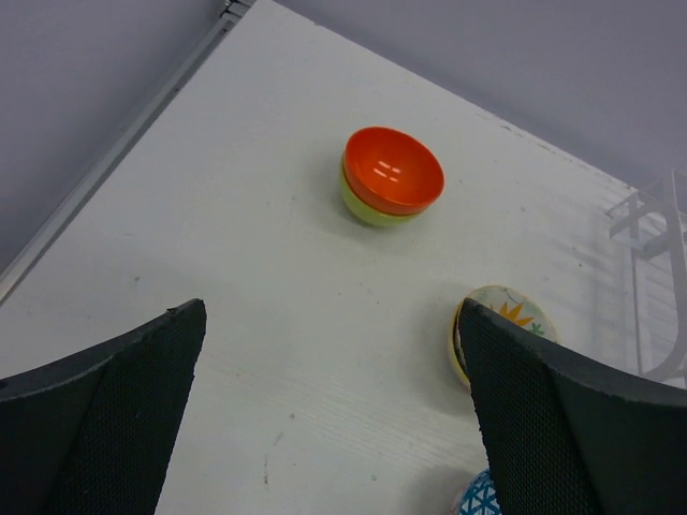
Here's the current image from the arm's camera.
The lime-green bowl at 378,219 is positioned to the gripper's right.
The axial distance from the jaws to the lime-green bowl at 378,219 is 24.9 cm.
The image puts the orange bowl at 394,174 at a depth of 47.8 cm.
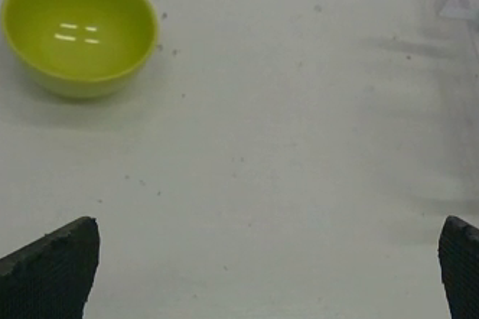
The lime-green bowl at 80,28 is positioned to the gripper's left.
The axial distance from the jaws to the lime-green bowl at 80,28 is 30.6 cm.
